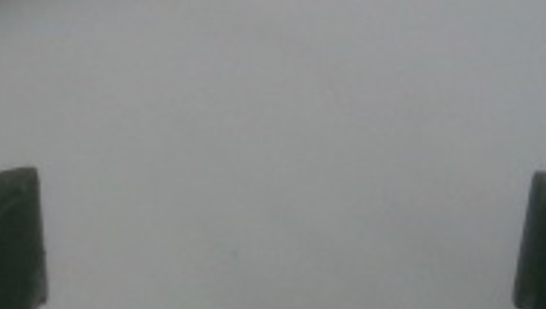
distance from camera to pixel (70,27)? Answer in a sentence.

It's about 12.0 inches away.

How far into the scene is pixel (73,189), counting from the camera? Tell me briefly.

About 9.5 inches from the camera.

Tell me the distance from the camera to pixel (365,189). Answer in a sentence.

Pixel (365,189) sits about 9.7 inches away.

Quick sanity check: pixel (235,134) more than 5 inches out from the camera? (yes/no)

yes

How much extra depth does pixel (85,220) have over pixel (21,220)? Answer in a sentence.

Pixel (85,220) is 5.8 inches farther back.

